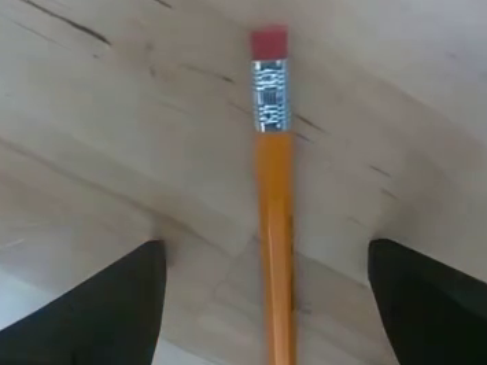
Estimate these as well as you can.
Query: Find the depth of the orange pencil. [cm] Just the number.
Result: 8.4
Query: Per the end effector's camera, does it need to go up or down to point at the orange pencil?
Result: up
